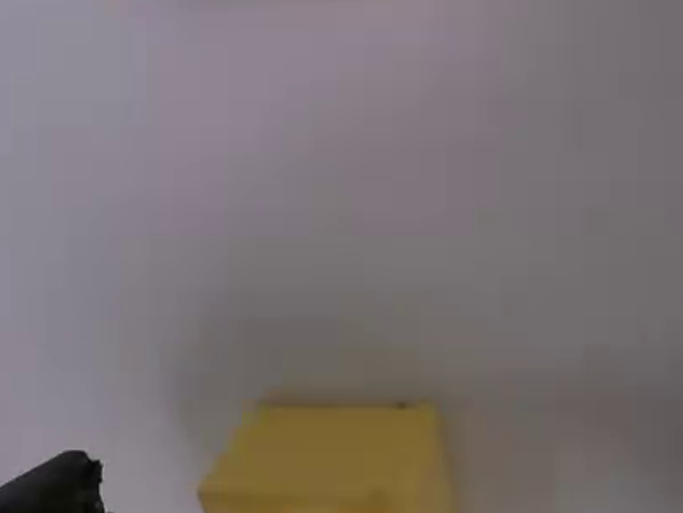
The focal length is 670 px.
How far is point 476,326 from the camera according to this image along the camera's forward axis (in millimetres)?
92

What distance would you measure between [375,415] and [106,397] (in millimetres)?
50

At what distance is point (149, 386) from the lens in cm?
11.7

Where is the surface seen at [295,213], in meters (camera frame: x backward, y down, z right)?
(-0.093, -0.006, -0.006)

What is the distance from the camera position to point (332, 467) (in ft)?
0.29

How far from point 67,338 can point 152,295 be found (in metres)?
0.02

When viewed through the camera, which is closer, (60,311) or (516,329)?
(516,329)

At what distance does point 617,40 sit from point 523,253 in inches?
1.12

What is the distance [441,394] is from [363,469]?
18 mm

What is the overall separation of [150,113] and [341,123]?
0.03m

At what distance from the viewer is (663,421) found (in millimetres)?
90

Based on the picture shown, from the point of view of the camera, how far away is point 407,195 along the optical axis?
0.282ft

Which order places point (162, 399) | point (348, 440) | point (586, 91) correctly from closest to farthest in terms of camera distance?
1. point (586, 91)
2. point (348, 440)
3. point (162, 399)

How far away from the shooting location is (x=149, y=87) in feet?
0.30

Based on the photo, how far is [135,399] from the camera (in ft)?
0.39

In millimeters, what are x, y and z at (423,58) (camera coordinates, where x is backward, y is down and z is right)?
(-77, -23, 10)

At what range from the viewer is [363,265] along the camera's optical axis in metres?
0.09

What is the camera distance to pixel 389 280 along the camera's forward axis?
0.09m

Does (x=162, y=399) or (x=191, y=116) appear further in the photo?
(x=162, y=399)

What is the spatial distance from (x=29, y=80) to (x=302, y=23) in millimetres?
41

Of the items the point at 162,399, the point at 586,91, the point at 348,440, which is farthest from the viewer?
the point at 162,399

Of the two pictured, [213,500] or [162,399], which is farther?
[162,399]

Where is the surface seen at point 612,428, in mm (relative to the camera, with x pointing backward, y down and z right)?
(-93, 25, 39)
